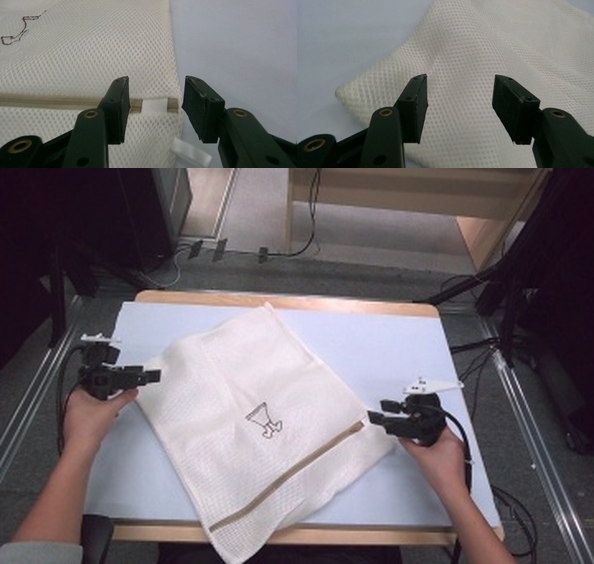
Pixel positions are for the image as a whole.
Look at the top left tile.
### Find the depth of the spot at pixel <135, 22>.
Approximately 21.4 centimetres.

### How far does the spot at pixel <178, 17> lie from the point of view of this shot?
Approximately 22.2 centimetres.

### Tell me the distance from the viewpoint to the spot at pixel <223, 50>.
Approximately 18.0 centimetres.

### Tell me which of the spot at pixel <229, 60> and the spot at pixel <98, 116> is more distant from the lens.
The spot at pixel <229, 60>.

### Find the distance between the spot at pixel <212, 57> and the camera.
Approximately 17.8 centimetres.

